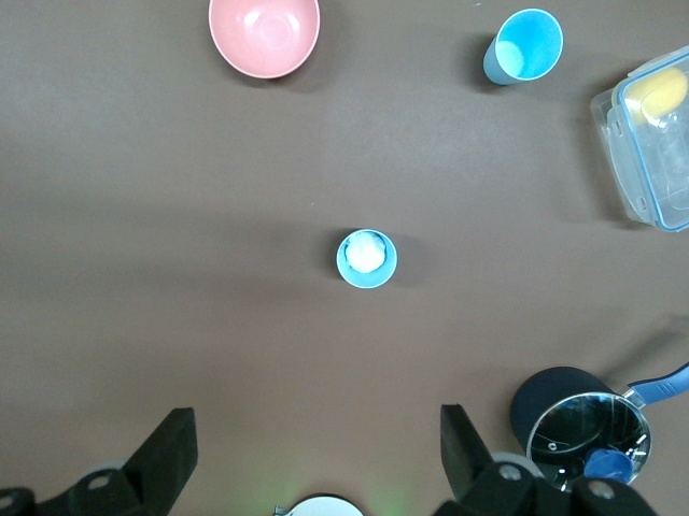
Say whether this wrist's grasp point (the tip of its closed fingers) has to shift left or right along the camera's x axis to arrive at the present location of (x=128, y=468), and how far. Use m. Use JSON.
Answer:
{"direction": "left", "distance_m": 0.050}

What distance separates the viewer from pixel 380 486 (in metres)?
0.692

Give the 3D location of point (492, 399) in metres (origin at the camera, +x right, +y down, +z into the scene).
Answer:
(0.229, 0.220, 0.653)

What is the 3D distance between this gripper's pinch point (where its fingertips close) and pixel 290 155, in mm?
470

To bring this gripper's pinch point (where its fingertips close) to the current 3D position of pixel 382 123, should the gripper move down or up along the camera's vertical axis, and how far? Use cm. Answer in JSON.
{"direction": "up", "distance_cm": 24.7}

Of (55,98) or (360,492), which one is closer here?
(55,98)

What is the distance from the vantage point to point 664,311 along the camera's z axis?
2.018 feet

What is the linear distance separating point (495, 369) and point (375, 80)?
1.515 feet

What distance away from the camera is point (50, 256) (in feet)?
2.033

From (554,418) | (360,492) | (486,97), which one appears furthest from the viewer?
(360,492)

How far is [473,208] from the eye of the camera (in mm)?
590

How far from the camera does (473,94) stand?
1.827 feet

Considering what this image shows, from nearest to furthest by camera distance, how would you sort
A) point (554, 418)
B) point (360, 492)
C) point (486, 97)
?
point (486, 97)
point (554, 418)
point (360, 492)

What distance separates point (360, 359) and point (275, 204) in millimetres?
268

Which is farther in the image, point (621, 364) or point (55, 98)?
point (621, 364)

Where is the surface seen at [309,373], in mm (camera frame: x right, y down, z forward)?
(-59, 178, 651)

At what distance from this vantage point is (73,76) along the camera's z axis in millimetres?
564

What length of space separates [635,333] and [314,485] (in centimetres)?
56.3

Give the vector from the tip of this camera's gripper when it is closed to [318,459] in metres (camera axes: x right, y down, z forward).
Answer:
(-0.037, 0.270, 0.520)

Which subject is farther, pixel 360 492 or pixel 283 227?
pixel 360 492

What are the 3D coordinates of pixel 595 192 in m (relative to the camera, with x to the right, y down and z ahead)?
(0.349, -0.094, 0.581)

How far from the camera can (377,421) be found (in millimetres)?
666

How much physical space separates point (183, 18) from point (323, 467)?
0.701 metres

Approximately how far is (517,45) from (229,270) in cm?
50.0

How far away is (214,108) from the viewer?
1.866 ft

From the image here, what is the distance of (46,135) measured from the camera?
58.2 centimetres

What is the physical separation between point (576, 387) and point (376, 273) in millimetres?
325
